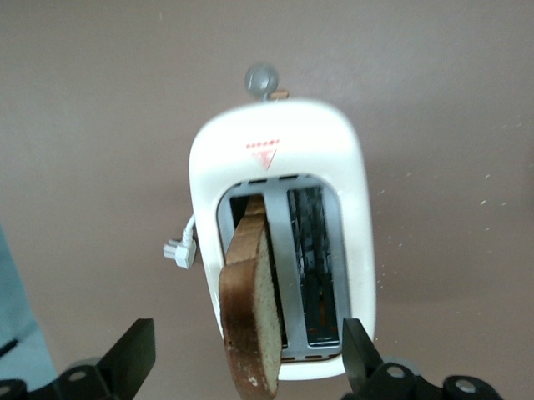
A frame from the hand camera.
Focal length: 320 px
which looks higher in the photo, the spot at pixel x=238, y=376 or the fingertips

The fingertips

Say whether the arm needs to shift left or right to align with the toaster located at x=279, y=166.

Right

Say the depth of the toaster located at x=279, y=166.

21.6 centimeters

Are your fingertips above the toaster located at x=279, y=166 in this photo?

No

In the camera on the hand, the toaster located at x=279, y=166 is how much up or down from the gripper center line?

8.2 centimeters up

